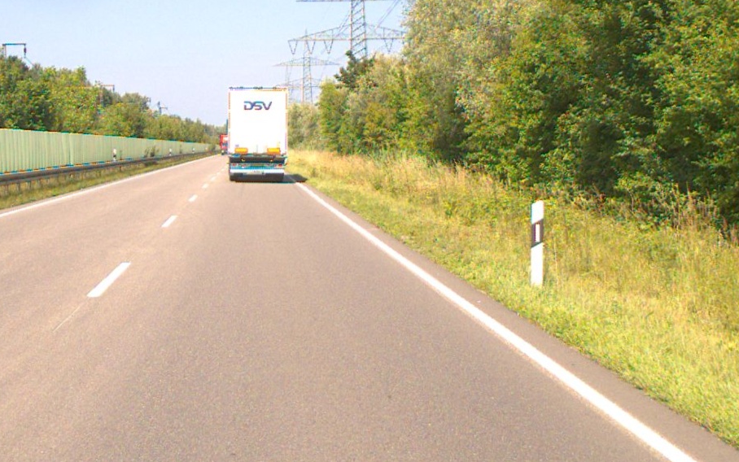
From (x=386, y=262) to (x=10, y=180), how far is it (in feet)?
67.6

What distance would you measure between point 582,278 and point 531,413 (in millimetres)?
8380

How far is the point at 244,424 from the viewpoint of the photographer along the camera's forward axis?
24.5 feet

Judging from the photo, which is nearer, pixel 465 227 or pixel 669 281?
pixel 669 281

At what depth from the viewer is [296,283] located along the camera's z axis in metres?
15.1

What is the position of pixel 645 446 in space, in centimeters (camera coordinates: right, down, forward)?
(144, 108, 710)

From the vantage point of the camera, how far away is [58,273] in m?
16.0

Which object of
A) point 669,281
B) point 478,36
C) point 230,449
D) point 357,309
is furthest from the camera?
point 478,36

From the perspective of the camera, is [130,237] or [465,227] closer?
[130,237]

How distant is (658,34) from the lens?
2486 cm

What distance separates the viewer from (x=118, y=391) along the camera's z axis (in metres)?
8.38

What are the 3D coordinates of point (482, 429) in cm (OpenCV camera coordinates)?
(61, 104, 738)

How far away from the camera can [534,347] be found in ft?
34.5

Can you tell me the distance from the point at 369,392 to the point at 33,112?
2028 inches

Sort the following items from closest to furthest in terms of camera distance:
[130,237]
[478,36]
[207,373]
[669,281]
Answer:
[207,373] < [669,281] < [130,237] < [478,36]

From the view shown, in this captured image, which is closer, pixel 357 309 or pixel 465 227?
pixel 357 309

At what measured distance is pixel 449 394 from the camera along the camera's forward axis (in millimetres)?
8464

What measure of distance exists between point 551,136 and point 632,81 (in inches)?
386

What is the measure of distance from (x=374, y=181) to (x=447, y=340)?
36.4 metres

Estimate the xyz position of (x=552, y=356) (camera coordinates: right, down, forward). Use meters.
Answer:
(1.37, 0.90, 10.12)

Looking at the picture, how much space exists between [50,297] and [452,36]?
31.9 meters

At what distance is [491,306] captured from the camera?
13.3 metres

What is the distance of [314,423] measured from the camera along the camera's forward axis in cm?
752
